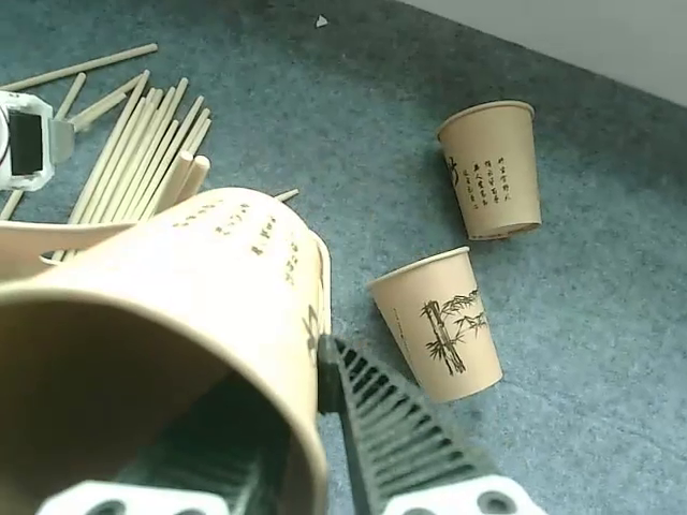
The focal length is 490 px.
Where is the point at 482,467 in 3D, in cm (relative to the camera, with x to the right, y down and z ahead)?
(2.5, 3.7, 8.4)

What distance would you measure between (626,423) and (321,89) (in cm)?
35.8

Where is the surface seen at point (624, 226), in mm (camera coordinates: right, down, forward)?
(235, -22, 404)

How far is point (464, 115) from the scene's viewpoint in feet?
1.18

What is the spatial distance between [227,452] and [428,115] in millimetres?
394

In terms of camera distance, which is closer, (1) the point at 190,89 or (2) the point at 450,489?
(2) the point at 450,489

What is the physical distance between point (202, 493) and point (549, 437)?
324 mm

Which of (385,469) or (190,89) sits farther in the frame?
(190,89)

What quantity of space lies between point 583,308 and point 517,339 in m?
0.06

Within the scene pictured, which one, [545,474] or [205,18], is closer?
[545,474]

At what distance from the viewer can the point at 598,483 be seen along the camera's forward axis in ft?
1.08

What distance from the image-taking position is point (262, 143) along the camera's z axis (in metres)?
0.42

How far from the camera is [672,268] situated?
393 millimetres

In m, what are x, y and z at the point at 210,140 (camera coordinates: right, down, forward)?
(-0.110, -0.096, 0.415)

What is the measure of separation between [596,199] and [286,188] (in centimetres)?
26.1

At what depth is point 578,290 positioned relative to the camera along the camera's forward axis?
0.38 m

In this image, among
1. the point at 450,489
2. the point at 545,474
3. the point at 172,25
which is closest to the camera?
the point at 450,489

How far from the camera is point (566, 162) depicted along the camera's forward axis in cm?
42.4

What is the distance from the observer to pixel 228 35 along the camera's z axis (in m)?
0.45

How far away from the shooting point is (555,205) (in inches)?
16.06

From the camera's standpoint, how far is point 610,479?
1.087 ft

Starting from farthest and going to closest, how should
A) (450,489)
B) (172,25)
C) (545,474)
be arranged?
(172,25) → (545,474) → (450,489)

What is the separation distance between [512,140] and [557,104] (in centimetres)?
13.4
